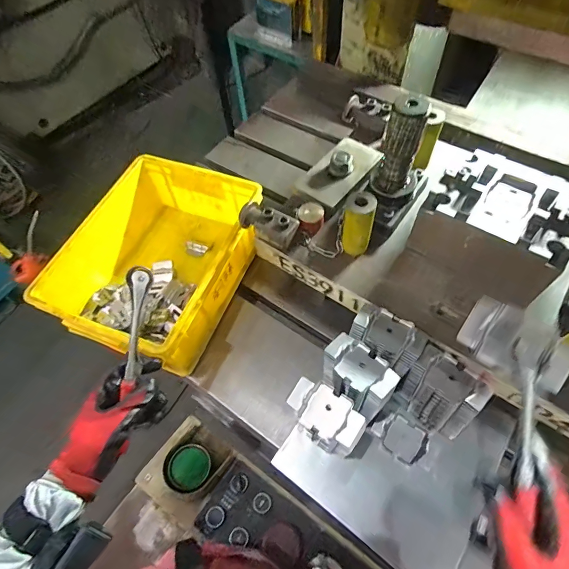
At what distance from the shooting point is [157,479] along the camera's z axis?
25.94 inches

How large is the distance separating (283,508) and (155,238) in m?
0.559

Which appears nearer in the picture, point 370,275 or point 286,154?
point 370,275

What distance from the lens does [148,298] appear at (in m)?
0.669

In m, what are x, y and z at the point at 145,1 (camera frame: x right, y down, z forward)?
(-0.805, -1.634, 2.179)

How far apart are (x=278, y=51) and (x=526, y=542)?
4.825 feet

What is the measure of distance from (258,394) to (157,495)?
0.254 m

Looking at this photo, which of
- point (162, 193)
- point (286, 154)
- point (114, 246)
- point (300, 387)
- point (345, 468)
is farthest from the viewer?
point (286, 154)

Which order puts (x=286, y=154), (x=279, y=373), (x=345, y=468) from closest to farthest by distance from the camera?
(x=345, y=468) → (x=279, y=373) → (x=286, y=154)

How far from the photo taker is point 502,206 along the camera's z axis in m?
0.490

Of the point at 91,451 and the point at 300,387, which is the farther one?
the point at 300,387

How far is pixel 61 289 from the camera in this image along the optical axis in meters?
0.627

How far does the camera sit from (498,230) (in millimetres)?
471

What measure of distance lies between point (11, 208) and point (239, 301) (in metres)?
2.326

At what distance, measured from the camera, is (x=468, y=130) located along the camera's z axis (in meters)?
0.806

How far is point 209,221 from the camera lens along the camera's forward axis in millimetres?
803

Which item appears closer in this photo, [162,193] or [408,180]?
[408,180]

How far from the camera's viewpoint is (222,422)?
841 millimetres

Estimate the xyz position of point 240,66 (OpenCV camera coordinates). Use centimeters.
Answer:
(-18.0, -89.3, 154.3)

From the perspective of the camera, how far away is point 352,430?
16.95 inches

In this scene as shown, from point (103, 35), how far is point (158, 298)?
7.741ft

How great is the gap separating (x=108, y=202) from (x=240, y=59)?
113.5 cm

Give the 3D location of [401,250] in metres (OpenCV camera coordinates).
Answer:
(0.175, -0.051, 0.563)
